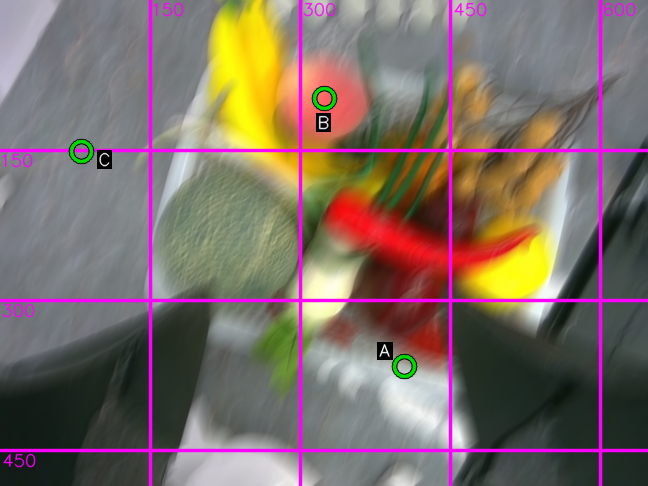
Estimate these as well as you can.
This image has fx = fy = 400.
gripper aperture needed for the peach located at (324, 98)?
Roughly 7.3 centimetres.
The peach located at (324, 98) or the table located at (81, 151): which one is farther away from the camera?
The table, it's more distant.
